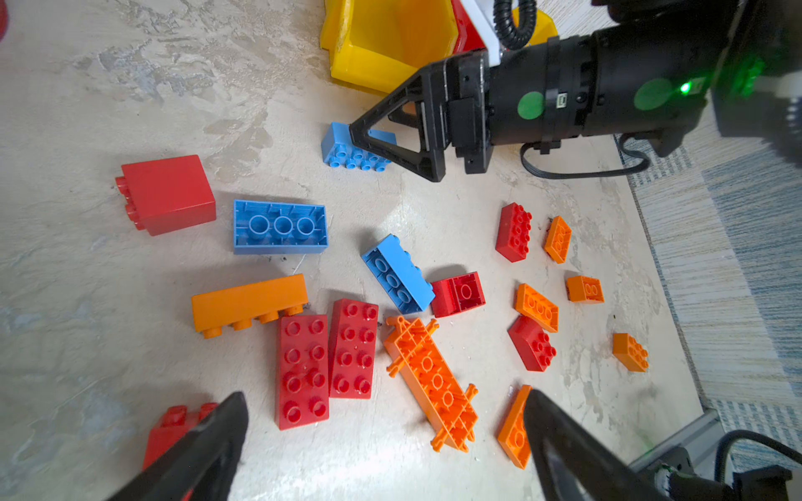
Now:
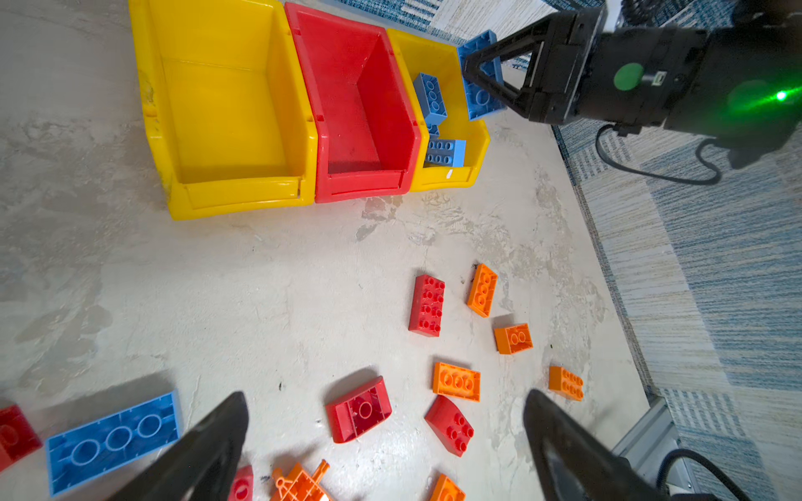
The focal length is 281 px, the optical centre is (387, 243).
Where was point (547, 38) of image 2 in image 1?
moved
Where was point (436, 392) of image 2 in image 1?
[519, 311]
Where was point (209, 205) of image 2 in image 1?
[364, 70]
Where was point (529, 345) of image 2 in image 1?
[601, 299]
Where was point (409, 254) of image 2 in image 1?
[497, 187]
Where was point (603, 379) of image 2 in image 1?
[660, 367]
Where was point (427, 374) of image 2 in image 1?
[510, 294]
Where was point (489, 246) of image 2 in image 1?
[561, 207]
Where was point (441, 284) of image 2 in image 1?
[528, 216]
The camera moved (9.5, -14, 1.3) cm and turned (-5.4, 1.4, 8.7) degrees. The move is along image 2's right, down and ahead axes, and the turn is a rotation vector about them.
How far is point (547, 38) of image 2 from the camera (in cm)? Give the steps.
Same point in image 1: it moved, so can't triangulate
Depth: about 20.9 cm
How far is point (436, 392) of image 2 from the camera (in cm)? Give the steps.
Same point in image 1: (519, 311)
Lens distortion: small, but non-square pixels can throw off triangulation
Depth: about 31.5 cm
